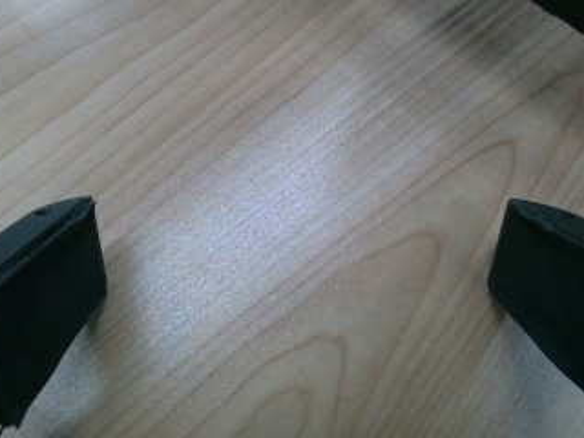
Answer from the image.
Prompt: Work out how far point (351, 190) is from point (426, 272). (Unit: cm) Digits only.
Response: 3.1

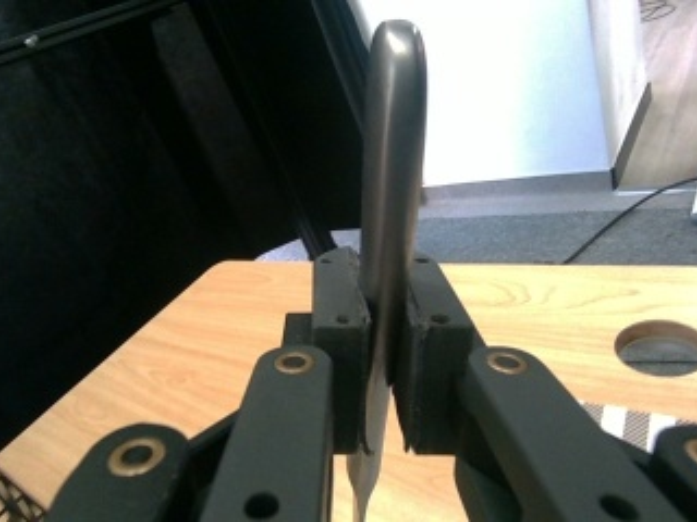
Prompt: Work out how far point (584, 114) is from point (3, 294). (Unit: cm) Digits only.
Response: 170.2

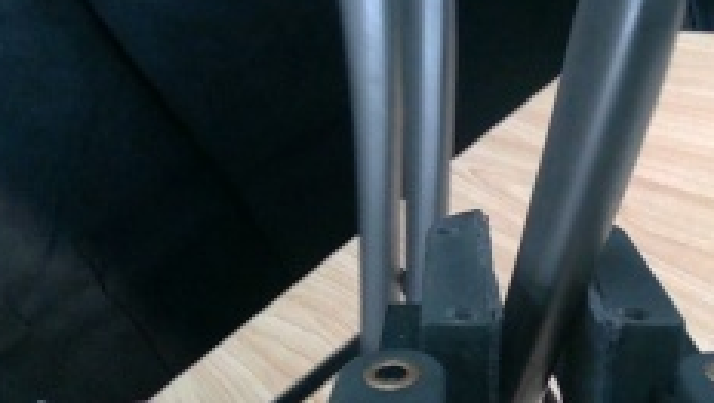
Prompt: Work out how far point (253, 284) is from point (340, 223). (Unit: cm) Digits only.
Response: 19.4

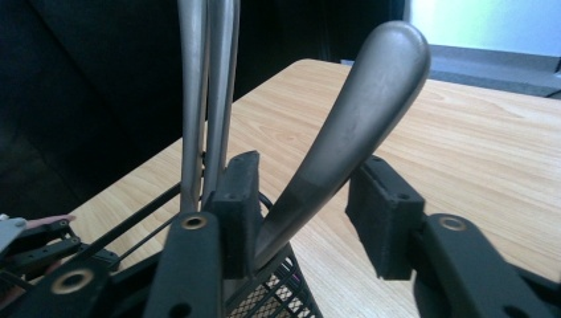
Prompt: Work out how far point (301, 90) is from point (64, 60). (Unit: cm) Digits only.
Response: 82.6

